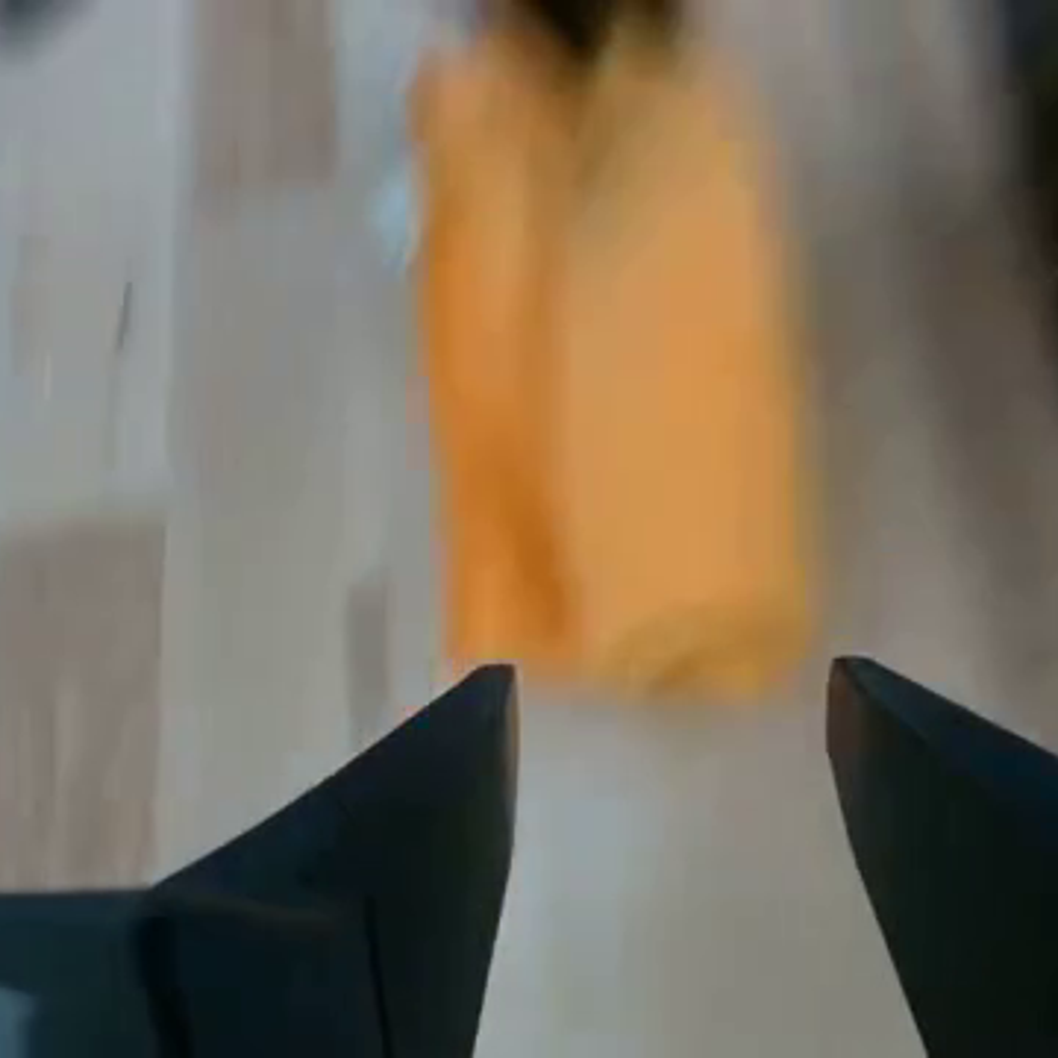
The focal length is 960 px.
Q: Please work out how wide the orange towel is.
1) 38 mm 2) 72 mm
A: 2)
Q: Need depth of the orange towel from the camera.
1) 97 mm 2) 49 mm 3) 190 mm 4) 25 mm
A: 3)
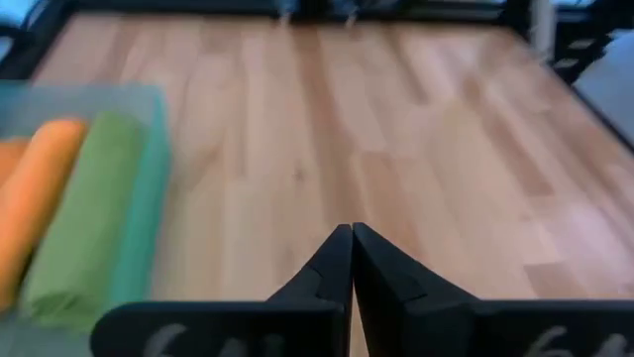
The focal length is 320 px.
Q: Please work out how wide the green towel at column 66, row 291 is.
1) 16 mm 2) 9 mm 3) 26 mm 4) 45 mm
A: 4)
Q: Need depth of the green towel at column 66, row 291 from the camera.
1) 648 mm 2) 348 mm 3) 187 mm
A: 3)
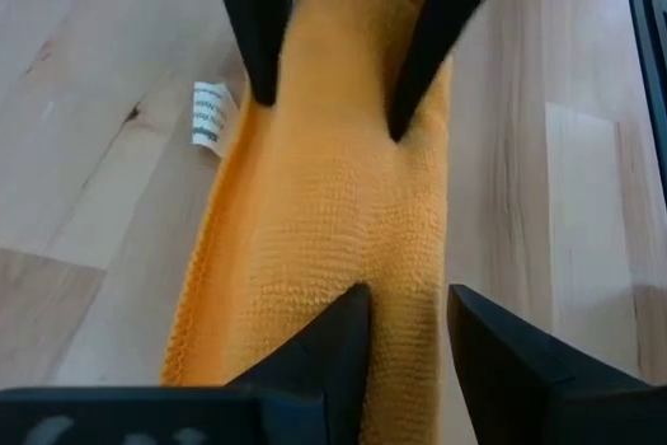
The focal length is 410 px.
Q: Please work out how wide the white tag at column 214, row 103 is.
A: 11 mm
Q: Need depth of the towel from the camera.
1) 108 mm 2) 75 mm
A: 1)
